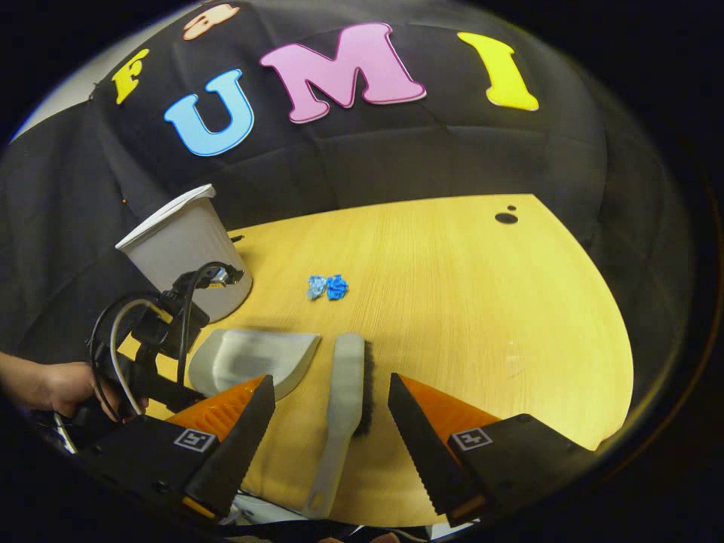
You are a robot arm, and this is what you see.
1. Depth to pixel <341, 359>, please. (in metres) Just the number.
0.260
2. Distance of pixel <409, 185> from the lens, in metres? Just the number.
0.578
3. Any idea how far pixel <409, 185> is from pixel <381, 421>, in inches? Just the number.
22.6
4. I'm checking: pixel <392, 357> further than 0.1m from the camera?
Yes.
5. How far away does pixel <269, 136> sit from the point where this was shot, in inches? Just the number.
19.6
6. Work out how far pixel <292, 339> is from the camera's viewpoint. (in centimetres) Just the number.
34.3
